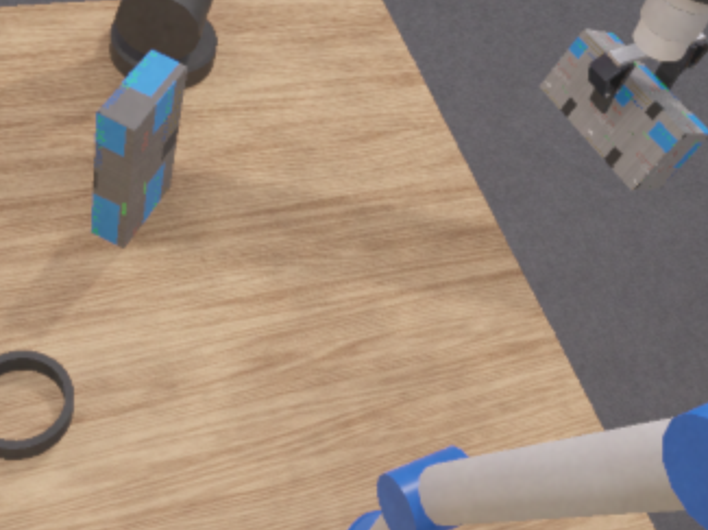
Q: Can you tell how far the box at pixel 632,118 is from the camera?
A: 1.071 m
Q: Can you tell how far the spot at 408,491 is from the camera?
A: 0.704 m
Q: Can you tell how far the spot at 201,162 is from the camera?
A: 1.060 m
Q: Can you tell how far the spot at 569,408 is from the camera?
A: 0.998 m
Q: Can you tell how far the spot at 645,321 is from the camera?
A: 1.969 m
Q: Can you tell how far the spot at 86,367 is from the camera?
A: 0.900 m
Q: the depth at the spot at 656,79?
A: 1.107 m
